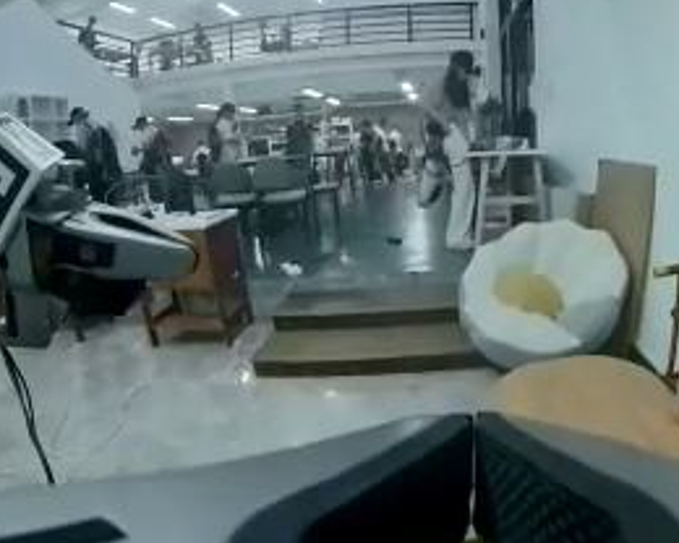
The depth of the table @ column 601, row 398 is 0.91 metres.
For the white beanbag chair @ column 541, row 293 versus point column 638, row 306, the deeper object is the white beanbag chair @ column 541, row 293.
Seen from the camera, point column 500, row 186 lies at a depth of 2.45 metres.
Point column 453, row 197 and point column 304, row 249 differ in depth, and the closer of them is point column 453, row 197.
From where the picture was taken, point column 220, row 319 is about 2.62 metres away.
The real-world distance between the white beanbag chair @ column 541, row 293 and the table @ column 601, row 398 is approximately 1.03 metres.
Looking through the camera, point column 437, row 186 is about 2.97 metres away.
